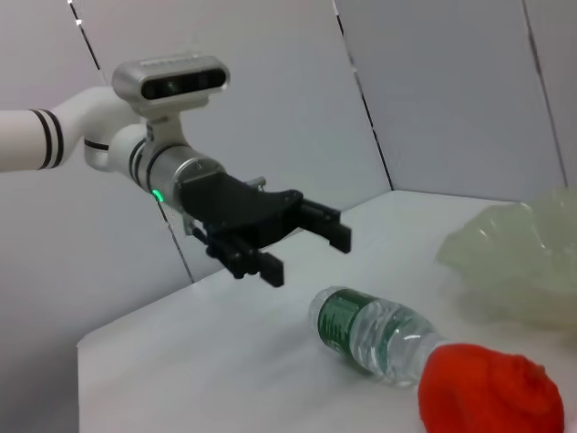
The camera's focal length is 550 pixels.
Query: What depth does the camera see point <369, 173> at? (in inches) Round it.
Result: Approx. 40 in.
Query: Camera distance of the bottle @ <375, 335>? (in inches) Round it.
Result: Approx. 18 in.
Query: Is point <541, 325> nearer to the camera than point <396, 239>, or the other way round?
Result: Point <541, 325>.
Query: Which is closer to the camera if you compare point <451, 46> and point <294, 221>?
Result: Point <294, 221>.
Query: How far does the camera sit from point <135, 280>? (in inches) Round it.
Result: Approx. 36 in.
